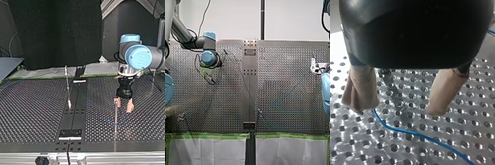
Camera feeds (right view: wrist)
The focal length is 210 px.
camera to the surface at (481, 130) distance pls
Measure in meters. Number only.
0.234
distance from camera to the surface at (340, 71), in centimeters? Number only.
27.1
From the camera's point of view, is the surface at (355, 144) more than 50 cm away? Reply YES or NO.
NO
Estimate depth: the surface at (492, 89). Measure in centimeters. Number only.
28.1
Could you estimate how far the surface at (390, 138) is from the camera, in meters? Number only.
0.214
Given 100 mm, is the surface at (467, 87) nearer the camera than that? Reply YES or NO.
NO
